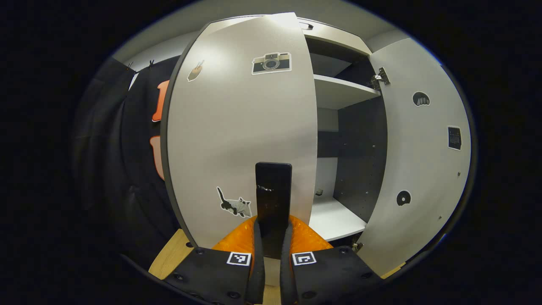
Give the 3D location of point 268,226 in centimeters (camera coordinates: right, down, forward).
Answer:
(-0.2, 6.6, 9.5)

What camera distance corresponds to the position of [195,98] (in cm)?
12.8

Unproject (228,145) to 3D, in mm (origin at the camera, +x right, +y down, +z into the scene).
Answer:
(-42, -10, 132)

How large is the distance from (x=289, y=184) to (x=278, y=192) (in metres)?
0.011

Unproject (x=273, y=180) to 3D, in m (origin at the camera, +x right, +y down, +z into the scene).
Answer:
(0.002, 0.022, 0.097)

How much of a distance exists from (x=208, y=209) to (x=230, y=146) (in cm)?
9.7

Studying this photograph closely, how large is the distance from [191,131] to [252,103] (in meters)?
0.078

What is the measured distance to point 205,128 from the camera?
0.132m

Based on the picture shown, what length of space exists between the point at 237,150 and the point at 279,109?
2.44 inches

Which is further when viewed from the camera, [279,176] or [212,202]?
[212,202]

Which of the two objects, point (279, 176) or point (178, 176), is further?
point (178, 176)

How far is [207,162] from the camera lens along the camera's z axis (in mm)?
137

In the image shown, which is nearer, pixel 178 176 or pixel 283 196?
pixel 283 196

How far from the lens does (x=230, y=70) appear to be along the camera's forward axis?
0.400ft

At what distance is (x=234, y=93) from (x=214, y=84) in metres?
0.031

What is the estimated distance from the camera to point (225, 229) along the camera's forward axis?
5.79 inches

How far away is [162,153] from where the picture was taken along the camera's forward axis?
142 mm

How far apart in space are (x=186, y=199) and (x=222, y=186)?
2.76 inches

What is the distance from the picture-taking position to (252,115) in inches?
4.99

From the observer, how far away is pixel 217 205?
144mm

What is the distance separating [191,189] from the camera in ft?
0.480
